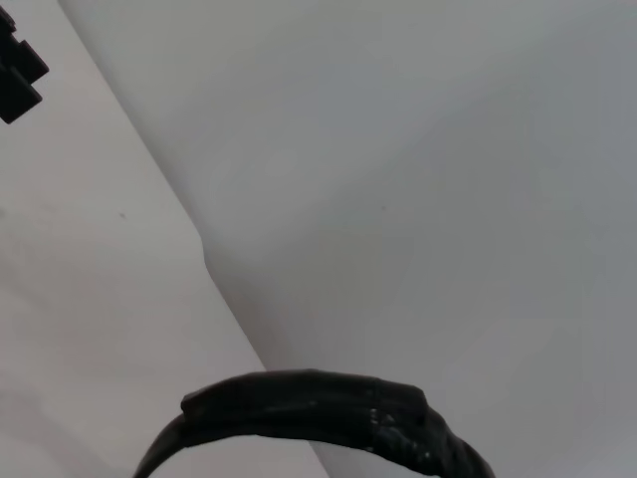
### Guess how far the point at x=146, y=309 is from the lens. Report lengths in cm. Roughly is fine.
44 cm

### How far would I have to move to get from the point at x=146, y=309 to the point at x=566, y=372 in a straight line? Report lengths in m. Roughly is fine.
0.31 m

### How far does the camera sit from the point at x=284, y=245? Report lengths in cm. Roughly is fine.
56 cm

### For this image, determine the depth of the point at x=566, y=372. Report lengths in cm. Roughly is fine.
44 cm

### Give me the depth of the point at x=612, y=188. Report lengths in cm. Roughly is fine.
44 cm

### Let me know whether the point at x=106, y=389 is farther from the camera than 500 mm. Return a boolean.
false

